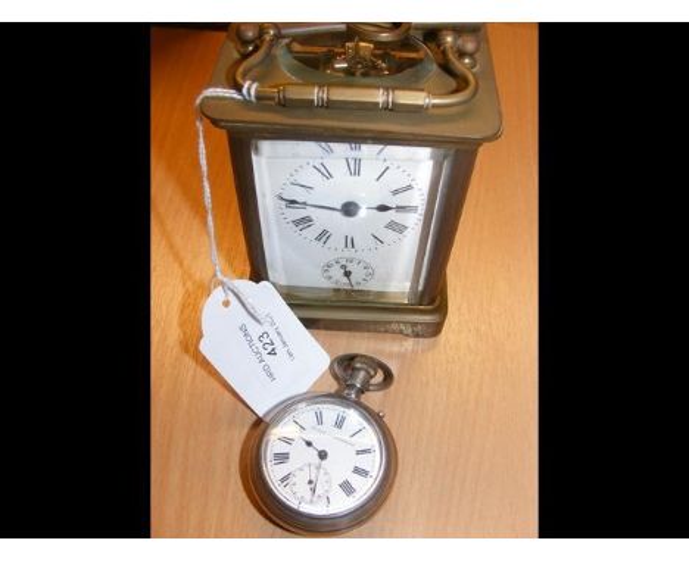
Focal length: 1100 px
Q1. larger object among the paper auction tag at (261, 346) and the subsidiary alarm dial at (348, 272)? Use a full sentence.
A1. Setting the paper auction tag at (261, 346) against the subsidiary alarm dial at (348, 272), the bigger one is the paper auction tag.

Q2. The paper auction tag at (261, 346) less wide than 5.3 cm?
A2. Yes

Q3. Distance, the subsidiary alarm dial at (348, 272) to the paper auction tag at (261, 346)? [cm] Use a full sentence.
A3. Going straight from the subsidiary alarm dial at (348, 272) to the paper auction tag at (261, 346) covers 4.3 cm.

